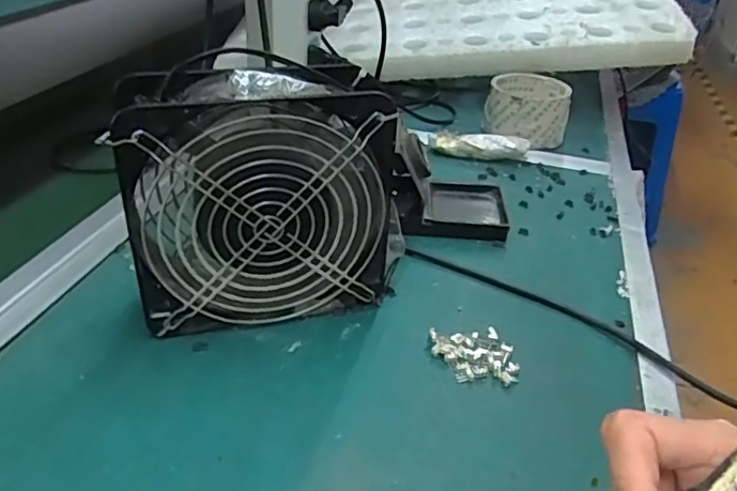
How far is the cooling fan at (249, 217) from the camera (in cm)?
36.7
